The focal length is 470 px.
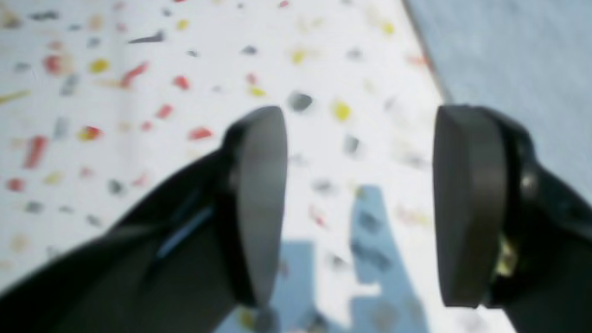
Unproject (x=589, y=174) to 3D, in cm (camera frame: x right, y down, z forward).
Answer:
(13.4, 0.3, 19.6)

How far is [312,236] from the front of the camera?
22.7 centimetres

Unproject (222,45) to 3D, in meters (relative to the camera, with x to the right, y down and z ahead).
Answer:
(-0.041, -0.071, 0.289)

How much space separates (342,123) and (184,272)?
17.3 cm

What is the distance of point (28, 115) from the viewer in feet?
1.01

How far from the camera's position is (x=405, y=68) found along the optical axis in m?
0.25

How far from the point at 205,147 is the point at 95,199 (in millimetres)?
64

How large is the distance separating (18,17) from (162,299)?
13.22 inches

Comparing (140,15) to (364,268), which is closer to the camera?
(364,268)

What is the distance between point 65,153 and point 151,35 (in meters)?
0.09

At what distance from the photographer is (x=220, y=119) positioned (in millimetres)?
268

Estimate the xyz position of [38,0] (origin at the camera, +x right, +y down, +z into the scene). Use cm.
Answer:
(-17.0, -11.2, 34.8)

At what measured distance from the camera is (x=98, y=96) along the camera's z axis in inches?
11.75

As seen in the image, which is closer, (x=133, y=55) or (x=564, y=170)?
(x=564, y=170)

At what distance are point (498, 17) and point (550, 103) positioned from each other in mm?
57

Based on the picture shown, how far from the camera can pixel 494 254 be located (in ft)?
0.28

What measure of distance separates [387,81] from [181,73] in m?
0.12

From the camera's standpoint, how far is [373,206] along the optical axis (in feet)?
0.73

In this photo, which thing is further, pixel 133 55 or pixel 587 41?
pixel 133 55

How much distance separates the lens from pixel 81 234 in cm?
26.3

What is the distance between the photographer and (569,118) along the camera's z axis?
8.18 inches
